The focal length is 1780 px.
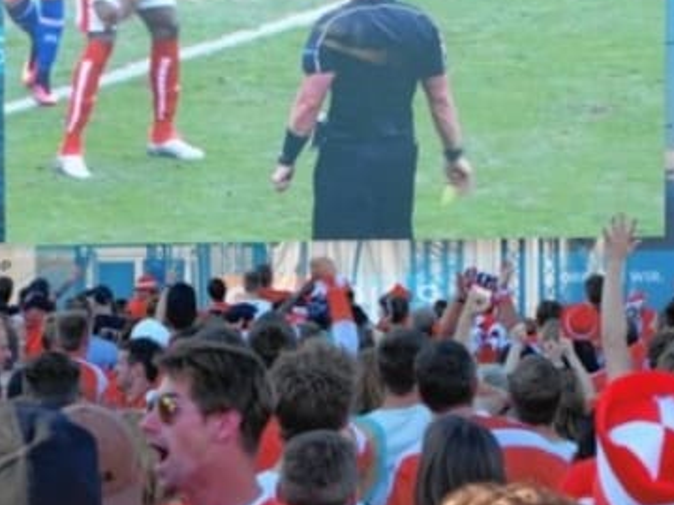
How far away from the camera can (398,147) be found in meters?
15.5

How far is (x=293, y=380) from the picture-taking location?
14.5 feet

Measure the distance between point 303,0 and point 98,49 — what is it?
1982 millimetres

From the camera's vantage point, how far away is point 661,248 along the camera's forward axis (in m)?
15.0

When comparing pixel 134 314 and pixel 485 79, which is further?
pixel 485 79

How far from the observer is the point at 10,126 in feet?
54.1

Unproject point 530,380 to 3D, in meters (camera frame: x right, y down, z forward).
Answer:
(0.57, 0.38, 5.28)

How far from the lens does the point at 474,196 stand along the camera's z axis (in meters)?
15.4

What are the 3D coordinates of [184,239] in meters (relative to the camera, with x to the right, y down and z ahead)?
(-1.38, -0.12, 16.12)

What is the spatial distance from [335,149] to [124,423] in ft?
41.7

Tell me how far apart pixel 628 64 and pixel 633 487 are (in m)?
12.7

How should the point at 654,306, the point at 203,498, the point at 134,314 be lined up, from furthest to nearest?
the point at 654,306, the point at 134,314, the point at 203,498

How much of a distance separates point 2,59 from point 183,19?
1767mm

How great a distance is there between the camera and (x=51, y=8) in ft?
53.6

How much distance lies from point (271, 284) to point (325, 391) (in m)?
10.5

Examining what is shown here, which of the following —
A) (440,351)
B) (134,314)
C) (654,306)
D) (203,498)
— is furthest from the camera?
(654,306)

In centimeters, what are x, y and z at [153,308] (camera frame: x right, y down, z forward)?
(-118, 36, 1137)

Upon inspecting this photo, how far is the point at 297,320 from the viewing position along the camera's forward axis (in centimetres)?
971

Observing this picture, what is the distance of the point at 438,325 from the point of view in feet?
30.6

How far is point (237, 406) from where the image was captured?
346 centimetres

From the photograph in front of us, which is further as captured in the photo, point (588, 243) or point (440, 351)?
point (588, 243)

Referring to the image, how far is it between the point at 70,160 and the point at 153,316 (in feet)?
19.5
